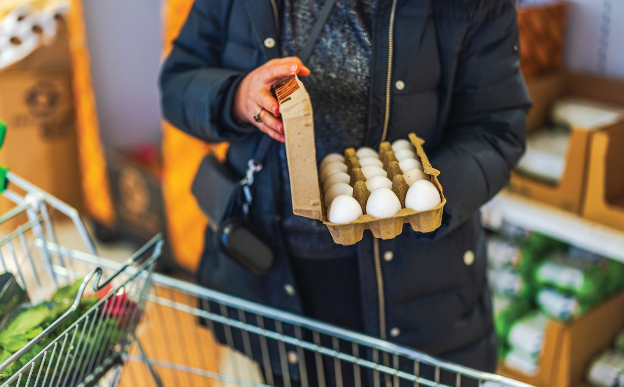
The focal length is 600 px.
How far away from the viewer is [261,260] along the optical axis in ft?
3.66

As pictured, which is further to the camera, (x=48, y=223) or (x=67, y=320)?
(x=48, y=223)

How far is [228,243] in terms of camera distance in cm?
110

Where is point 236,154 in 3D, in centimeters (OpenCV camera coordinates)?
(-15, -8, 118)

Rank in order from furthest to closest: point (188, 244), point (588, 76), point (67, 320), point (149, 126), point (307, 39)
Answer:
point (149, 126)
point (188, 244)
point (588, 76)
point (307, 39)
point (67, 320)

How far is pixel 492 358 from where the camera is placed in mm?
1265

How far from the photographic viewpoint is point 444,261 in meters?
1.12

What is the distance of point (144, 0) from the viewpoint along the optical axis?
2896mm

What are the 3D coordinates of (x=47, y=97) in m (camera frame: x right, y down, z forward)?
(-1.29, -0.47, 2.92)

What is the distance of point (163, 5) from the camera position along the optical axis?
245 centimetres

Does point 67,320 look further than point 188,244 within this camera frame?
No

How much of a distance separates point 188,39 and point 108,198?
2.02m

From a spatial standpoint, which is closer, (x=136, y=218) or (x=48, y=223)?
(x=48, y=223)

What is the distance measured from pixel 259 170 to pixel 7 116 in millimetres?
2170

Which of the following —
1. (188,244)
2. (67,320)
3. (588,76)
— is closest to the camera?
(67,320)

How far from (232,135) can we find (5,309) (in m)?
0.45

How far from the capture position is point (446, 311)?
115 cm

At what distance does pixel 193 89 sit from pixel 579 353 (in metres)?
1.32

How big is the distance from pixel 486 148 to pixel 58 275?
1.04 metres

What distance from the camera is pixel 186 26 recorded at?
46.2 inches

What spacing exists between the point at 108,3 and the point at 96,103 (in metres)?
0.50

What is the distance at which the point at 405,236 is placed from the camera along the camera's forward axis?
1092 millimetres

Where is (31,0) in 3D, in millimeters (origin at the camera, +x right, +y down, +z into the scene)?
(-1289, -889, 2744)
